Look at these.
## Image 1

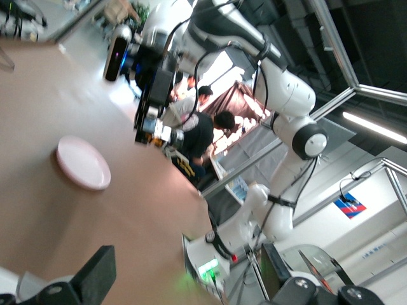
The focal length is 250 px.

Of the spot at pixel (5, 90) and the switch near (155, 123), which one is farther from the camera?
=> spot at pixel (5, 90)
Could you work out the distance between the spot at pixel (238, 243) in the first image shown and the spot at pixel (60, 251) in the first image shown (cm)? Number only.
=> 63.2
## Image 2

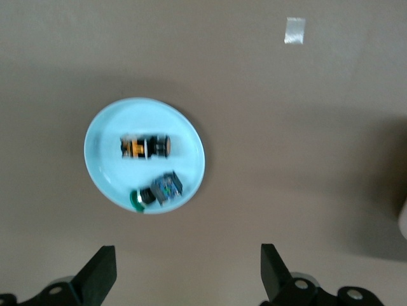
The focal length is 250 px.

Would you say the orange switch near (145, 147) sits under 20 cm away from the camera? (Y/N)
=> N
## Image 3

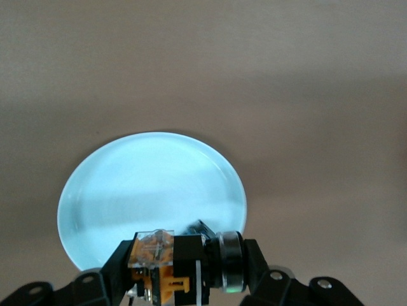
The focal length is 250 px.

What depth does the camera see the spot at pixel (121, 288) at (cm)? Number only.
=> 13.1
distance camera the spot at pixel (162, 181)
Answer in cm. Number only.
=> 25.5
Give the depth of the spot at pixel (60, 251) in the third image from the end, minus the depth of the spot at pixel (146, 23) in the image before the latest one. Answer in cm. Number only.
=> 18.0
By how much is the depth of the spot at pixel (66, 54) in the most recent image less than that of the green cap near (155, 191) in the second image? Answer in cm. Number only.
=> 17.2
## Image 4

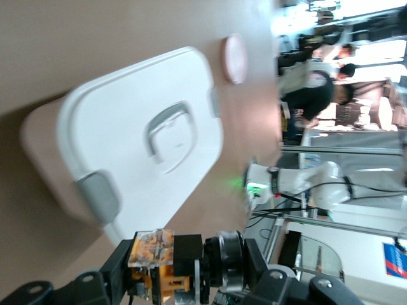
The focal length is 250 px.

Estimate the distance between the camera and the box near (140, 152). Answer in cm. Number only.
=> 33.3
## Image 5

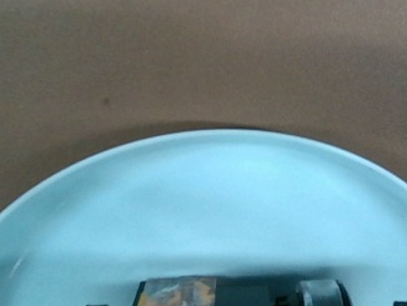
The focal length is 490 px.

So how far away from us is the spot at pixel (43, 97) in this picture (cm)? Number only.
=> 15.6
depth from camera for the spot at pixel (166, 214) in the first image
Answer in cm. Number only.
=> 104.5
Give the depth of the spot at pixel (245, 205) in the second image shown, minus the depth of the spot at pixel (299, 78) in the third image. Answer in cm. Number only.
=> 16.4
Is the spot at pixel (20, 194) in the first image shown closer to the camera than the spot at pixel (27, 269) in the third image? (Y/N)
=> N
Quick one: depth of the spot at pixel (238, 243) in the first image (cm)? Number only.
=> 94.9
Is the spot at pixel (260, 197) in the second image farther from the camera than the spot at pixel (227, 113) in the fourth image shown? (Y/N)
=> N
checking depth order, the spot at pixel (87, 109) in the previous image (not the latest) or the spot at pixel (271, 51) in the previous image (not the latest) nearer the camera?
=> spot at pixel (87, 109) in the previous image (not the latest)
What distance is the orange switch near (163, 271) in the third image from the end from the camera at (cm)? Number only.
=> 12.8
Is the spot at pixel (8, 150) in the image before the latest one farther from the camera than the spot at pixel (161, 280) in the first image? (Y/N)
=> N
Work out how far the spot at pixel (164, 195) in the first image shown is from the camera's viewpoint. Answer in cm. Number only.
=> 116.7
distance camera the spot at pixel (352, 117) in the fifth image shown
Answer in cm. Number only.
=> 15.3
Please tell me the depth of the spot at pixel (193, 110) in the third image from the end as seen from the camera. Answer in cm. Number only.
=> 24.2
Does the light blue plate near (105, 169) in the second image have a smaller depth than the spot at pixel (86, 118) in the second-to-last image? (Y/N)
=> N
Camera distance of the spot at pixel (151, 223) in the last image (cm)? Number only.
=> 16.4
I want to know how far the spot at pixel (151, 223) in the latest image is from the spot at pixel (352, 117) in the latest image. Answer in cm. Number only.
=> 7.4
